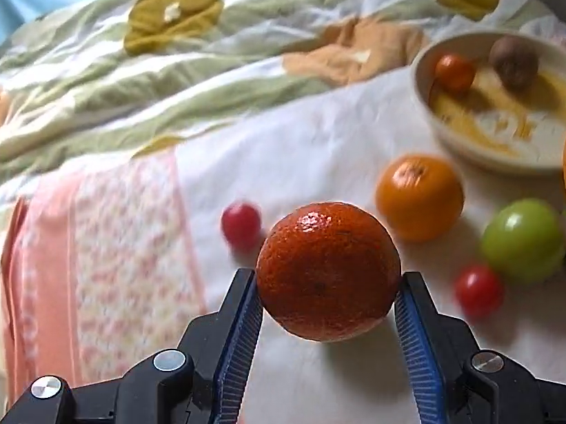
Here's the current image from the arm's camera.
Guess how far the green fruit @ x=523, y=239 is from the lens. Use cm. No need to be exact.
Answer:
23
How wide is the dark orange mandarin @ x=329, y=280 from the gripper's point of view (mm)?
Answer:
39
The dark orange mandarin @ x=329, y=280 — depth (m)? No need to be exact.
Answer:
0.10
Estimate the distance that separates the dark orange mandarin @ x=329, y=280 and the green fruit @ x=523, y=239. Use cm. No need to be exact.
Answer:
18
